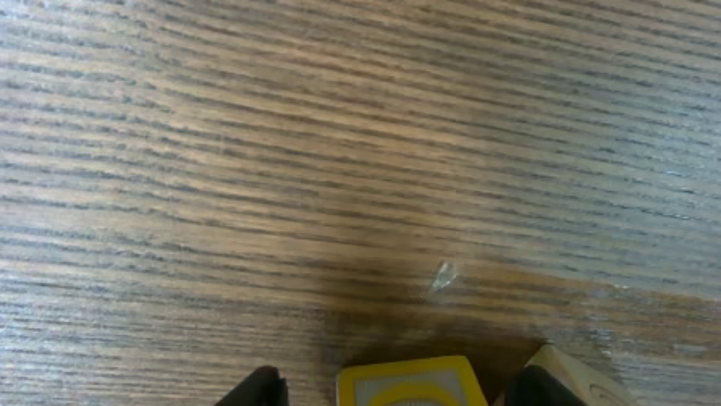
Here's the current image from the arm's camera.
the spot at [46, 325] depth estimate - 10.8 cm
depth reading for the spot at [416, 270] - 10.9 cm
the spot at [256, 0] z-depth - 9.0 cm
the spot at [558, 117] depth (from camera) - 10.0 cm
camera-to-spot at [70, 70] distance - 9.2 cm
